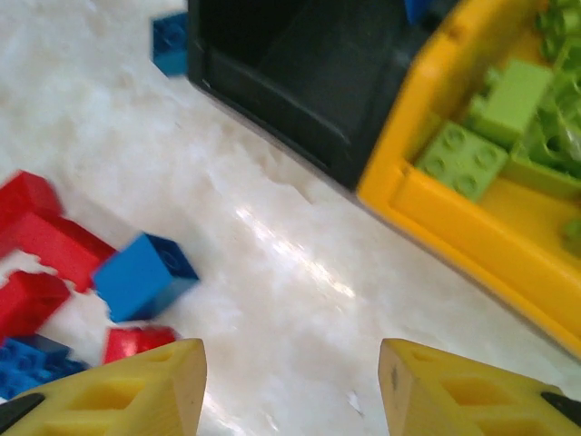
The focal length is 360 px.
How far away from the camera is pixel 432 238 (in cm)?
15.3

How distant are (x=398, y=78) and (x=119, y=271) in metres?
0.162

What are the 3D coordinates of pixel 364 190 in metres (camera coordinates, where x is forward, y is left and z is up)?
(0.160, -0.033, 0.014)

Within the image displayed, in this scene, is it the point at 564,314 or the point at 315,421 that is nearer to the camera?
the point at 564,314

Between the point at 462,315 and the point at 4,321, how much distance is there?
0.817ft

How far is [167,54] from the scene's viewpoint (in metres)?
0.223

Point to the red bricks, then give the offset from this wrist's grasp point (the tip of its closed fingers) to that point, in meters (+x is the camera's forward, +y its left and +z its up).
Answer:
(36, 236), offset (0.113, 0.149, 0.027)

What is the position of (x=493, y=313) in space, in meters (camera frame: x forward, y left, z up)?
(0.171, -0.098, -0.044)

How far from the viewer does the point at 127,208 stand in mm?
233

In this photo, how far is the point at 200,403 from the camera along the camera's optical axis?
0.295ft

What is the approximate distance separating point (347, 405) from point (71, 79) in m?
0.294

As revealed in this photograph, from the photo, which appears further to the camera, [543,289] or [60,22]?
[60,22]

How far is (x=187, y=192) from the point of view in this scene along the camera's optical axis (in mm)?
224

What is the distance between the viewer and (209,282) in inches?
8.21

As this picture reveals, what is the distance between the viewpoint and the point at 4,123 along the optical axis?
0.276 meters

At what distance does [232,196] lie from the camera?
0.216m

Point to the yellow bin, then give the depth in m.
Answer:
(471, 227), 0.141 m

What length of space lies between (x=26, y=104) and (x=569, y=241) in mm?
366

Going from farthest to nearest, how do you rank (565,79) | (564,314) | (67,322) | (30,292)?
(67,322)
(30,292)
(565,79)
(564,314)
